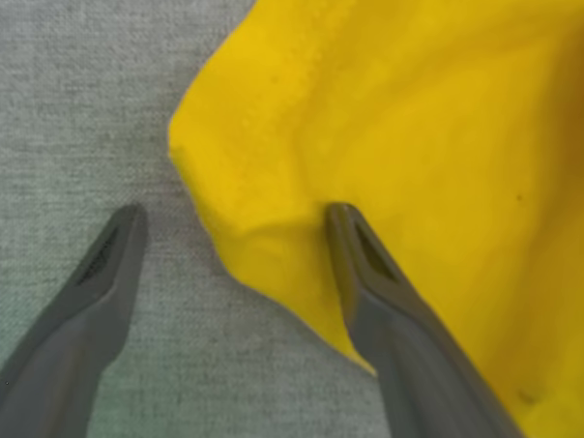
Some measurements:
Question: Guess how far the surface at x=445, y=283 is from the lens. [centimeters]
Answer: approx. 10.3 cm

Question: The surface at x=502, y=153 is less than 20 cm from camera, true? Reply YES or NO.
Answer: YES

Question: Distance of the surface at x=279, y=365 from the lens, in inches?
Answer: approx. 3.9 in

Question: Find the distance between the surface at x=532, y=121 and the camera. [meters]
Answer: approx. 0.103 m

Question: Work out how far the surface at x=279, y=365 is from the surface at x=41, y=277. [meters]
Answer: approx. 0.052 m

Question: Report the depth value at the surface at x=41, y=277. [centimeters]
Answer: approx. 8.9 cm

